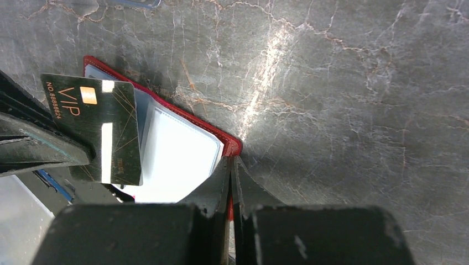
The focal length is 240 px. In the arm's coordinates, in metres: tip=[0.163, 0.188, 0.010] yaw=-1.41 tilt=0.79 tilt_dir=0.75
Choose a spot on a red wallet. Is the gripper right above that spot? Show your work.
Red wallet: pixel (233, 146)
Spot straight below the gripper: (234, 158)
Offset right in the image ≈ 0.000 m
Offset up in the image ≈ 0.009 m
Image right, in the arm's axes = (cos(yaw), sin(yaw)) = (cos(-1.41), sin(-1.41)) = (0.160, -0.987)
Image up, in the arm's axes = (-sin(yaw), cos(yaw)) = (0.987, 0.160)
Move = offset right × image right + offset up × image up = 0.000 × (0.160, -0.987) + 0.009 × (0.987, 0.160) = (0.009, 0.001) m
New position = tip + move = (0.163, 0.188) + (0.009, 0.001) = (0.172, 0.189) m
Length of the move = √(0.009² + 0.001²) = 0.009 m
Lined up (within 0.02 m)? 0.009 < 0.02, so yes
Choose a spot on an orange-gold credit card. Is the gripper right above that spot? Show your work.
Orange-gold credit card: pixel (92, 103)
Spot straight below the gripper: (234, 158)
Offset right in the image ≈ -0.080 m
Offset up in the image ≈ 0.035 m
Image right, in the arm's axes = (cos(yaw), sin(yaw)) = (cos(-1.41), sin(-1.41)) = (0.160, -0.987)
Image up, in the arm's axes = (-sin(yaw), cos(yaw)) = (0.987, 0.160)
Move = offset right × image right + offset up × image up = -0.080 × (0.160, -0.987) + 0.035 × (0.987, 0.160) = (0.022, 0.085) m
New position = tip + move = (0.163, 0.188) + (0.022, 0.085) = (0.185, 0.273) m
Length of the move = √(0.022² + 0.085²) = 0.088 m
Lined up (within 0.02 m)? 0.088 ≥ 0.02, so no
